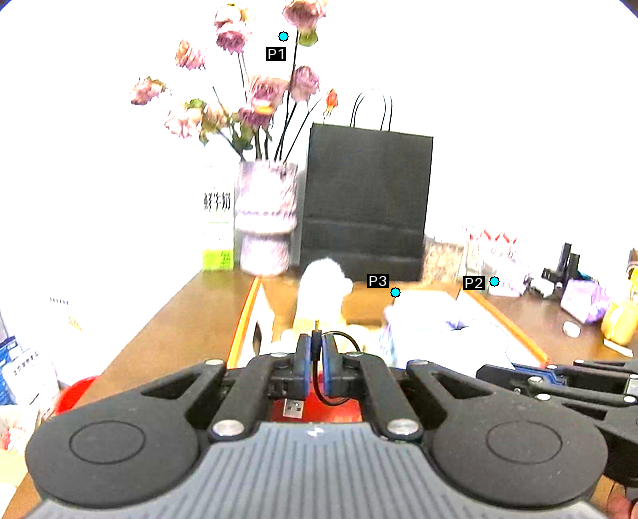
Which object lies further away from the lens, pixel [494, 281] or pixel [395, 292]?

Probably pixel [494, 281].

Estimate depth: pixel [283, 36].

Somewhere near 22.2 in.

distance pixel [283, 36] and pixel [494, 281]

Around 30.5 in.

